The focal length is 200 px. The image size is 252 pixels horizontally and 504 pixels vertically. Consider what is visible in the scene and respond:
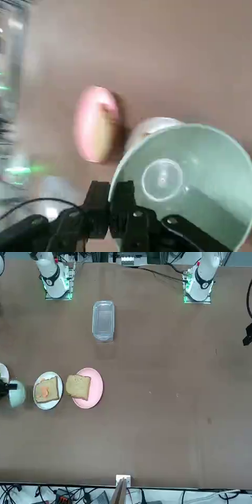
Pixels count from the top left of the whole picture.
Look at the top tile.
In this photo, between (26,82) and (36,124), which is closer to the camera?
(36,124)

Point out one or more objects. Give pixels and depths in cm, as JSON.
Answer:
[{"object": "pale-green cup", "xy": [192, 181], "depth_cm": 18.5}]

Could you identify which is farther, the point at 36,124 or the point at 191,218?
the point at 36,124

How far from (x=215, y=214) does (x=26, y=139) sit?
5.131 ft

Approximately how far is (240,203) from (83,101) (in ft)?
1.99

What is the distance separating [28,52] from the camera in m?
1.62

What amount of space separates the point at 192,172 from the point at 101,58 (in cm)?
50.3

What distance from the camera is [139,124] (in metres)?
0.44

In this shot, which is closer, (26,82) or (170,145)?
(170,145)

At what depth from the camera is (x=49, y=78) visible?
3.448ft

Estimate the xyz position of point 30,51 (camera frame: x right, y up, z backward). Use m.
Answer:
(-0.737, 0.576, -1.555)

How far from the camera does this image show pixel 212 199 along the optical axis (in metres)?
0.17

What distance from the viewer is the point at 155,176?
0.19m

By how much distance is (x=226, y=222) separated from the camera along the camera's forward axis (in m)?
0.15

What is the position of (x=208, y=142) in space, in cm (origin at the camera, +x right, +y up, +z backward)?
(6.4, -1.2, -15.8)

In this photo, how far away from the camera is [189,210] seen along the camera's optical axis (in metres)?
0.18

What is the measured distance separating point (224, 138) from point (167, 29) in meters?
0.31

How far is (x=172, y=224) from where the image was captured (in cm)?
9.6
